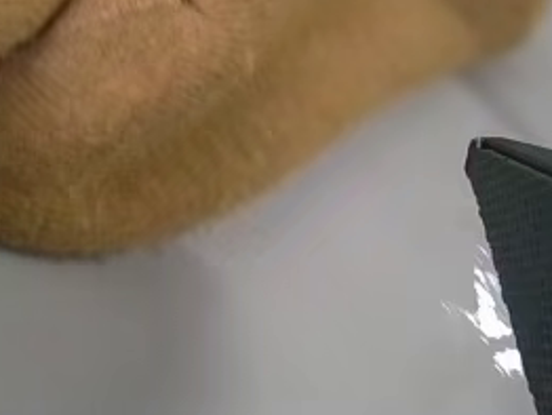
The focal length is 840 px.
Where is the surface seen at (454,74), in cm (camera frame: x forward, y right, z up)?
(18.9, 3.9, 2.9)

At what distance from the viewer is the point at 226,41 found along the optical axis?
11.2cm

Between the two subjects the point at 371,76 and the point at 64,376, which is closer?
the point at 64,376

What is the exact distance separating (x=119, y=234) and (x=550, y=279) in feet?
0.168

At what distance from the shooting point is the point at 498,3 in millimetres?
203

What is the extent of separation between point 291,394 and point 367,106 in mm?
54

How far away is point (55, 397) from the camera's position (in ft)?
0.334

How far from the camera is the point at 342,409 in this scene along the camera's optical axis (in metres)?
0.132

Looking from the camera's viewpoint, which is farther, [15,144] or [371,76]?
[371,76]

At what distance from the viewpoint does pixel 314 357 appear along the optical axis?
0.132 m

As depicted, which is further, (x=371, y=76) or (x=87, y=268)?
(x=371, y=76)

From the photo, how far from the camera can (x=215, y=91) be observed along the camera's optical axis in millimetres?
113

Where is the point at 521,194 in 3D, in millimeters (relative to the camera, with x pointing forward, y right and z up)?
(98, 27, 2)

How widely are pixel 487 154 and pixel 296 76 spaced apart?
3.6cm

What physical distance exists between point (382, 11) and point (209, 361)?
0.273 ft

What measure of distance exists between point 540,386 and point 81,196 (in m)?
0.056

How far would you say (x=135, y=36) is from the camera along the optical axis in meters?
0.104

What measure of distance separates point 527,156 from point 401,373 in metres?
0.056

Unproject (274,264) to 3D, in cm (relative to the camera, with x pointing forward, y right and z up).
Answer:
(13.1, 0.0, -0.8)

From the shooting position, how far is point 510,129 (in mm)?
194

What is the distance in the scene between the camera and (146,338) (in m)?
0.113
